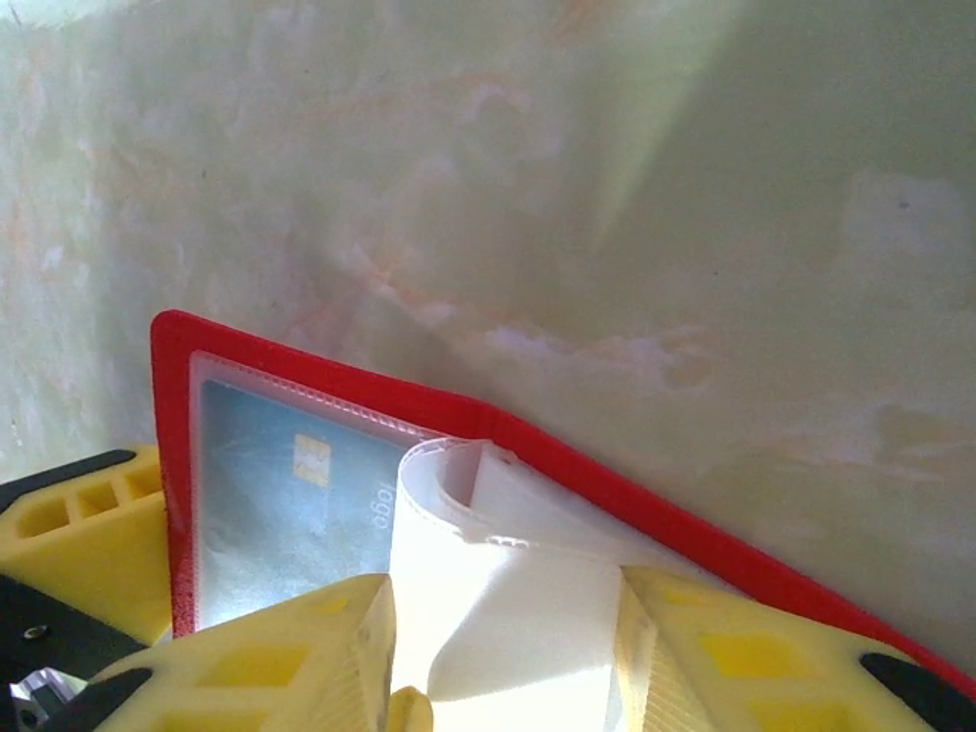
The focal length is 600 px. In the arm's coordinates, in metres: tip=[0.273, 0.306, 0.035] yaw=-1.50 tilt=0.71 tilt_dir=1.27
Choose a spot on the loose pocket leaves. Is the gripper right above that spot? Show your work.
Loose pocket leaves: pixel (504, 534)
Where the gripper would land: (534, 576)
Error right in the image ≈ -0.006 m
Error up in the image ≈ 0.005 m
Image right, in the arm's axes = (cos(yaw), sin(yaw)) = (cos(-1.50), sin(-1.50)) = (0.071, -0.997)
Image up, in the arm's axes = (-sin(yaw), cos(yaw)) = (0.997, 0.071)
Move = error right × image right + error up × image up = -0.006 × (0.071, -0.997) + 0.005 × (0.997, 0.071) = (0.005, 0.006) m
Goal = tip + move = (0.273, 0.306) + (0.005, 0.006) = (0.278, 0.312) m
Length of the move = √(0.005² + 0.006²) = 0.008 m
Lined up (within 0.02 m)? 0.008 < 0.02, so yes
